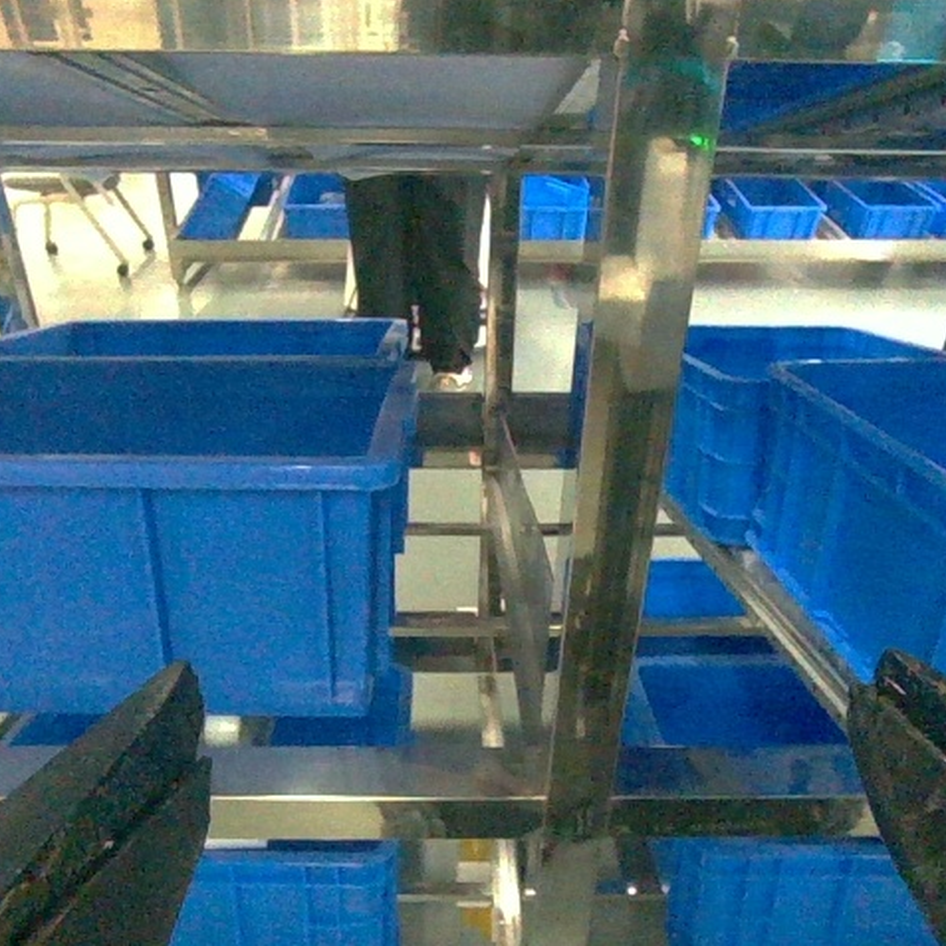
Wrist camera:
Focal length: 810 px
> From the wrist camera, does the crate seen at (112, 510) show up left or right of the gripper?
left
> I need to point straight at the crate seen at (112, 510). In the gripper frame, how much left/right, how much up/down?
left: 0.206 m, down: 0.166 m
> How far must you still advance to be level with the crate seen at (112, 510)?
0.305 m
